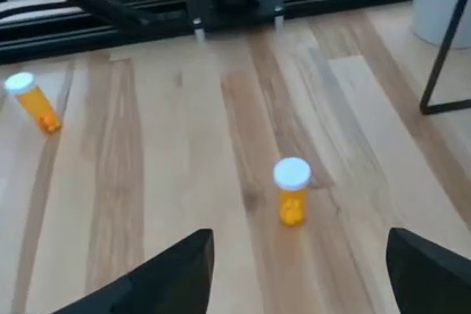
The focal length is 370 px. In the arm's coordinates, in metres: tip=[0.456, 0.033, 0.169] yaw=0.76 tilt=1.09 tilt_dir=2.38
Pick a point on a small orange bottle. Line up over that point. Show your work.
Small orange bottle: at (290, 191)
Spot straight below the gripper: below the picture
Offset right in the picture ≈ -0.004 m
Offset up in the picture ≈ 0.117 m
Picture right, in the arm's axes = (cos(yaw), sin(yaw)) = (cos(0.76), sin(0.76)) = (0.725, 0.689)
Picture up, in the arm's axes = (-sin(yaw), cos(yaw)) = (-0.689, 0.725)
Move = offset right * picture right + offset up * picture up = -0.004 * (0.725, 0.689) + 0.117 * (-0.689, 0.725) = (-0.084, 0.082) m
New position = tip + move = (0.456, 0.033) + (-0.084, 0.082) = (0.372, 0.115) m
Distance to move = sqrt((-0.084)^2 + 0.082^2) = 0.117 m
Lined up already (within 0.02 m)? 0.117 >= 0.02, so no
